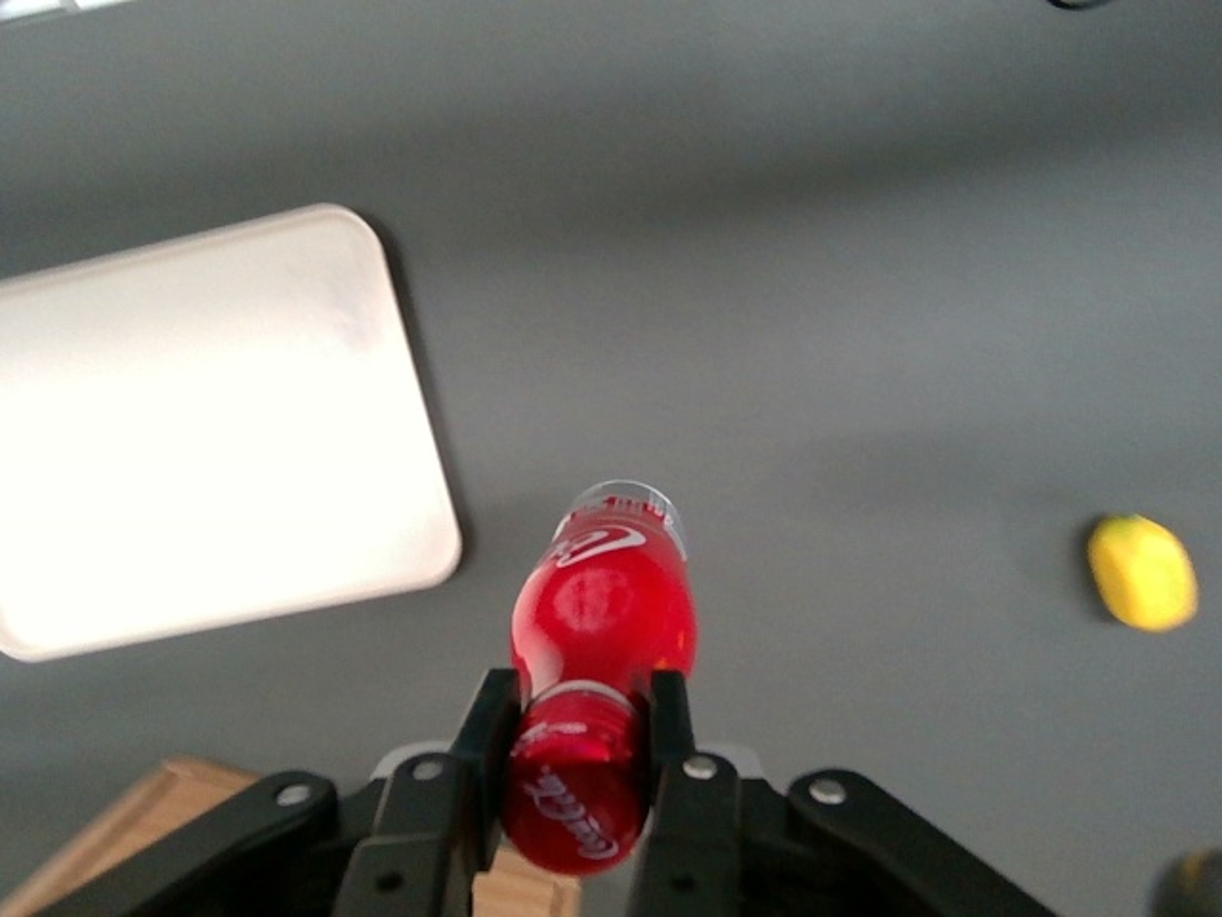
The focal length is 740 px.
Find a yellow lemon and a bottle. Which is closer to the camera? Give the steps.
Yellow lemon: pixel (1138, 562), depth ~ 47.3 cm
Bottle: pixel (604, 612), depth ~ 17.8 cm
Depths: 17.8 < 47.3
Answer: bottle
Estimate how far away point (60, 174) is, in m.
0.485
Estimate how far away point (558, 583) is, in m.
0.191
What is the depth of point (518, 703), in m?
0.148
